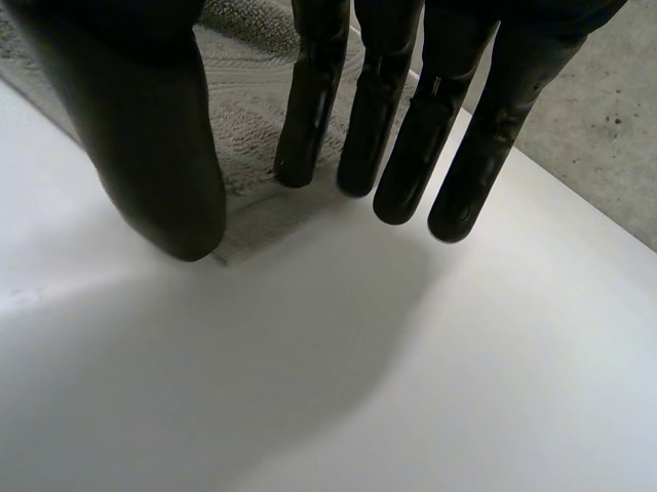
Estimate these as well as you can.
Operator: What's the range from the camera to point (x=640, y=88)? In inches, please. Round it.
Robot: 16 inches
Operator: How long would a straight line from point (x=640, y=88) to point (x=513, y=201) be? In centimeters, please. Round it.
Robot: 19 centimeters
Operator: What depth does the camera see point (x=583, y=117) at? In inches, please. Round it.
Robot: 17 inches
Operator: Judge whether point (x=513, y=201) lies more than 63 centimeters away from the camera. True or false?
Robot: False
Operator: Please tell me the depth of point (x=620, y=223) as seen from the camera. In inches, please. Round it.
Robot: 17 inches
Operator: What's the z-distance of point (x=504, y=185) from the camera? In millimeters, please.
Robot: 372 millimeters
